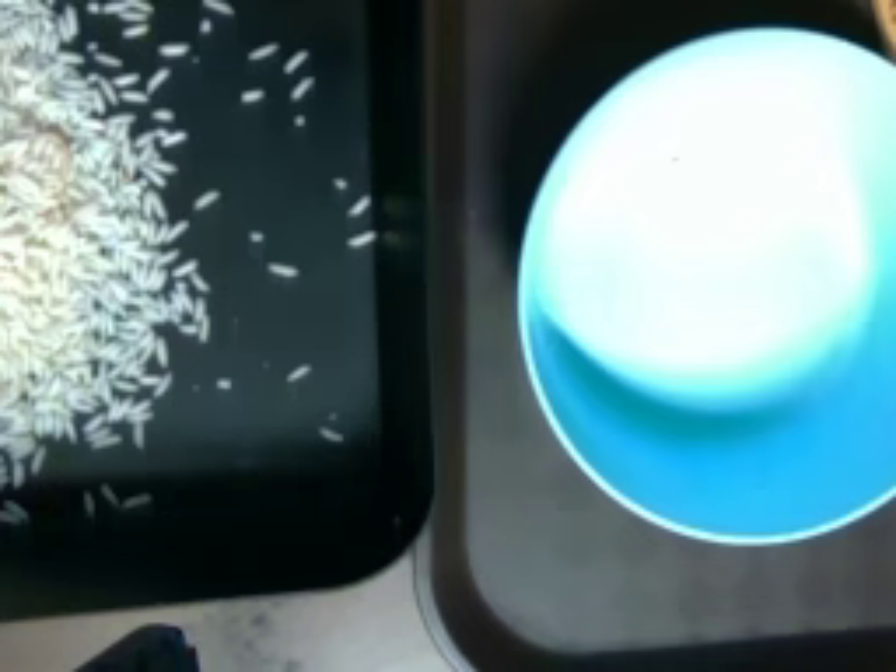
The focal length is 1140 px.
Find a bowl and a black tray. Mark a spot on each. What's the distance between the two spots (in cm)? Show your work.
Bowl: pixel (764, 243), depth ≈ 30.9 cm
Black tray: pixel (292, 509), depth ≈ 29.0 cm
Gap across the image ≈ 14.1 cm
Depth gap = 30.9 - 29.0 = 1.9 cm
Straight-line distance = √(gap across the image² + depth gap²) = √(14.1² + 1.9²) = 14.2 cm
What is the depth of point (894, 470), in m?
0.278
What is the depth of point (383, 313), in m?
0.290
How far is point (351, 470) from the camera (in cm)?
29.3
